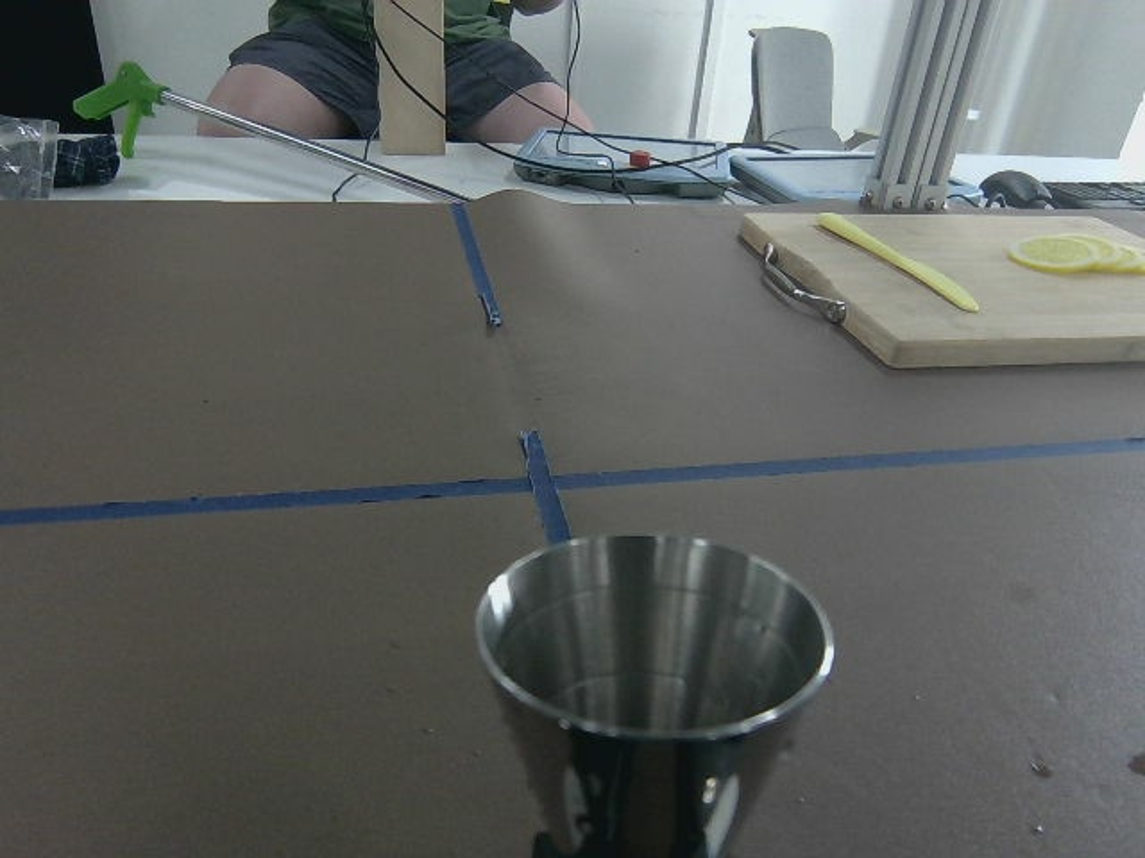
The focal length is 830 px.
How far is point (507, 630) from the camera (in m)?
0.178
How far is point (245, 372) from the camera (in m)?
0.411
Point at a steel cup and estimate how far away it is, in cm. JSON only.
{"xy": [657, 687], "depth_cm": 18.7}
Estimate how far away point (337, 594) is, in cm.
28.2
